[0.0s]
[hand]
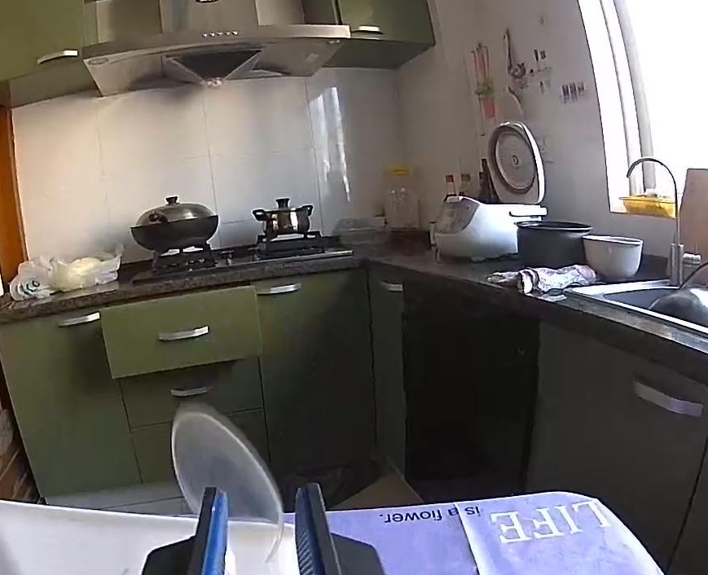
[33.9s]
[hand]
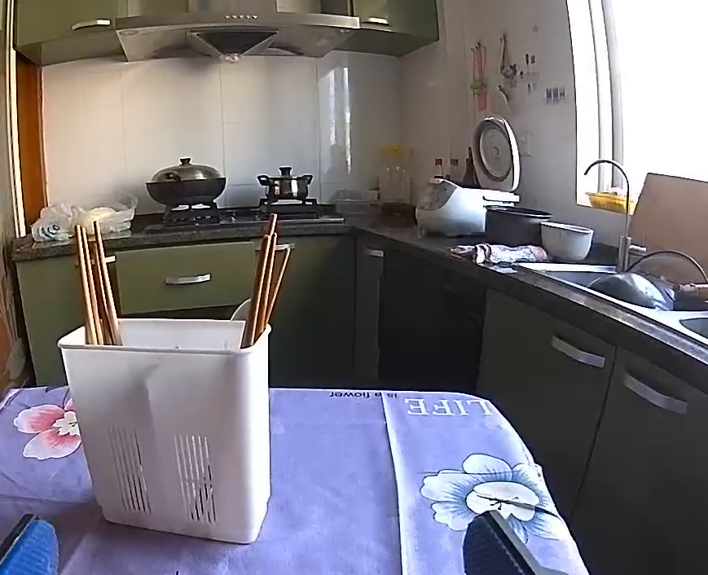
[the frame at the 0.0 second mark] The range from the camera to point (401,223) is 2.29 m.
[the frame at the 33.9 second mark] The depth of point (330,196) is 2.45 m.
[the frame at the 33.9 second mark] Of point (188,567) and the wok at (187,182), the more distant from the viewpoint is the wok at (187,182).
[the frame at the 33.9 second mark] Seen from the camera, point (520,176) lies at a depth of 1.78 m.
